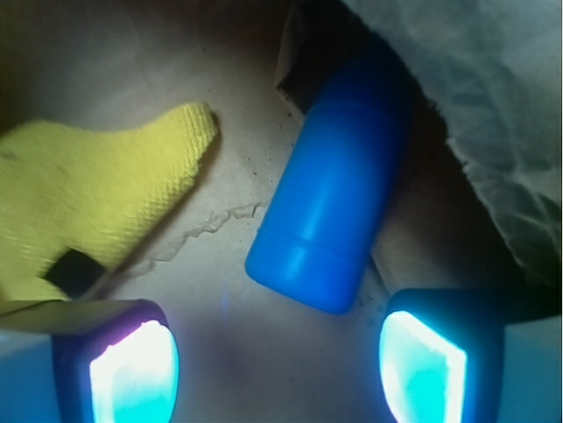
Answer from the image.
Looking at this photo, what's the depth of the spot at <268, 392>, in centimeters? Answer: 9.8 cm
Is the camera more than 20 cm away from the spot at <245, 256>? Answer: no
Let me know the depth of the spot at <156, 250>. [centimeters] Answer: 10.7 cm
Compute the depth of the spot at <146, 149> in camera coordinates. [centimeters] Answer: 10.5 cm
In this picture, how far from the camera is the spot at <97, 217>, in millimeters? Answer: 98 mm
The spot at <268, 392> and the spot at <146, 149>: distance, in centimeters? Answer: 9.7 cm
